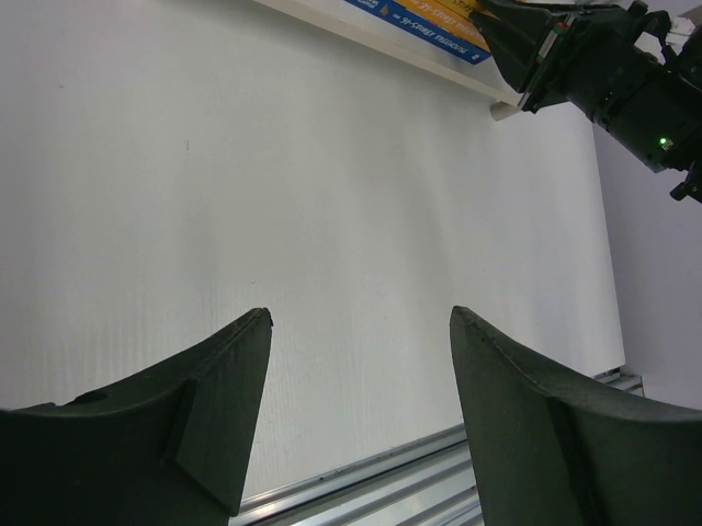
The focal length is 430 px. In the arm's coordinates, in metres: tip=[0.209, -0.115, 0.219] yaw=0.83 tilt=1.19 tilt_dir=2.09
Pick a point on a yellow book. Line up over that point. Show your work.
Yellow book: at (452, 26)
Where the gripper would land: (186, 337)
Offset right in the picture ≈ 0.189 m
Offset up in the picture ≈ 0.291 m
Picture right, in the arm's axes = (cos(yaw), sin(yaw)) = (cos(0.83), sin(0.83)) = (0.675, 0.738)
Picture up, in the arm's axes = (-sin(yaw), cos(yaw)) = (-0.738, 0.675)
Move = offset right * picture right + offset up * picture up = 0.189 * (0.675, 0.738) + 0.291 * (-0.738, 0.675) = (-0.087, 0.336) m
New position = tip + move = (0.209, -0.115) + (-0.087, 0.336) = (0.122, 0.221) m
Distance to move = sqrt((-0.087)^2 + 0.336^2) = 0.347 m
Already lined up (within 0.02 m)? 0.347 >= 0.02, so no
